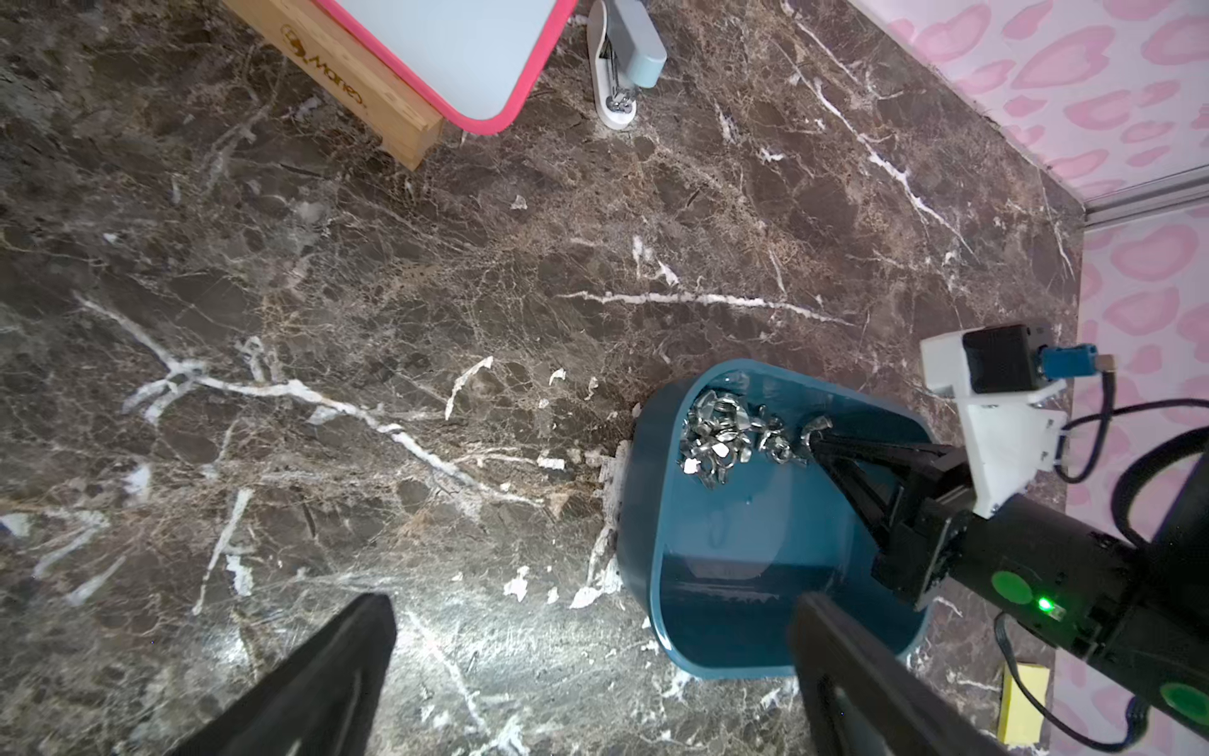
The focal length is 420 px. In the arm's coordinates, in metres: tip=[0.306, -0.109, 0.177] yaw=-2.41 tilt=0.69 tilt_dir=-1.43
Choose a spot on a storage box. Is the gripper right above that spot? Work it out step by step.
Storage box: pixel (639, 523)
Going straight down, the gripper lands at: (470, 496)
Error right in the picture ≈ 0.085 m
Error up in the picture ≈ -0.013 m
Picture right, in the arm's axes = (cos(yaw), sin(yaw)) = (cos(-2.41), sin(-2.41)) = (-0.744, -0.668)
Picture up, in the arm's axes = (-sin(yaw), cos(yaw)) = (0.668, -0.744)
Move = error right × picture right + error up × picture up = 0.085 × (-0.744, -0.668) + (-0.013) × (0.668, -0.744) = (-0.072, -0.047) m
Target = tip + move = (0.306, -0.109) + (-0.072, -0.047) = (0.234, -0.156) m
Distance to move = √((-0.072)² + (-0.047)²) = 0.086 m
Lined up (within 0.02 m)? 0.086 ≥ 0.02, so no
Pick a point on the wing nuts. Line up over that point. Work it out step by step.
Wing nuts: pixel (715, 437)
Going straight down, the gripper lands at: (470, 496)
Error right in the picture ≈ 0.165 m
Error up in the picture ≈ 0.028 m
Picture right, in the arm's axes = (cos(yaw), sin(yaw)) = (cos(-2.41), sin(-2.41)) = (-0.744, -0.668)
Picture up, in the arm's axes = (-sin(yaw), cos(yaw)) = (0.668, -0.744)
Move = error right × picture right + error up × picture up = 0.165 × (-0.744, -0.668) + 0.028 × (0.668, -0.744) = (-0.104, -0.131) m
Target = tip + move = (0.306, -0.109) + (-0.104, -0.131) = (0.202, -0.240) m
Distance to move = √((-0.104)² + (-0.131)²) = 0.167 m
Lined up to begin with (within 0.02 m)? 0.167 ≥ 0.02, so no
